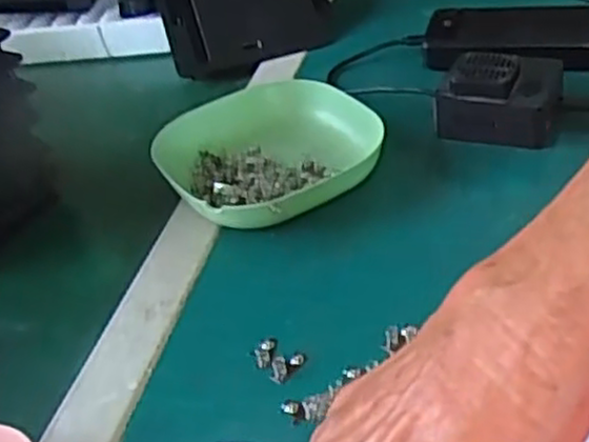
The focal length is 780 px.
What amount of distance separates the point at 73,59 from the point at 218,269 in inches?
14.66

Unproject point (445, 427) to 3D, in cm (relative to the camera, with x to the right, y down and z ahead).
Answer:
(4.1, 5.6, 20.8)

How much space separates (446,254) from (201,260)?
0.15 meters

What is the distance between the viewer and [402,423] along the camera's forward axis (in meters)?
0.21

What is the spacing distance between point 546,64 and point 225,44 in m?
0.28

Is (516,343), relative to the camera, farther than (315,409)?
No

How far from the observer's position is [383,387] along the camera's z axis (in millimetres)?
234

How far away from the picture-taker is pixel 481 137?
1.742 feet

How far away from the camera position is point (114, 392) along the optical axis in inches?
15.77

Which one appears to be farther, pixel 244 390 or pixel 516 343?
pixel 244 390

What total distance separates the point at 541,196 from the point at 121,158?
1.044 ft

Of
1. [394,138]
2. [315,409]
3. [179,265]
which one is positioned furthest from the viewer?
[394,138]

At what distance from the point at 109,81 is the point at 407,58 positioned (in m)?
0.29

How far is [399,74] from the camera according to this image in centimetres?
63.2

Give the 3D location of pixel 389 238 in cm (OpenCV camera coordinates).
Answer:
(5.7, 1.0, 46.9)

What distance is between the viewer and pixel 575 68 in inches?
23.25

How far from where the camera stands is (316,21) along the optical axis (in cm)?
70.8

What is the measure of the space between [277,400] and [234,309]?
0.07 meters

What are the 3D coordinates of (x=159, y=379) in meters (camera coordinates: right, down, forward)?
(-0.069, 0.081, 0.406)

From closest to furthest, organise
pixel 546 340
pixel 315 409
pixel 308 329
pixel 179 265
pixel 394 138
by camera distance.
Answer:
pixel 546 340 < pixel 315 409 < pixel 308 329 < pixel 179 265 < pixel 394 138

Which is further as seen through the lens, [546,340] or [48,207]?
[48,207]

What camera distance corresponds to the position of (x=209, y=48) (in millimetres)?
687

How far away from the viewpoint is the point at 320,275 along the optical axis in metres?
0.45
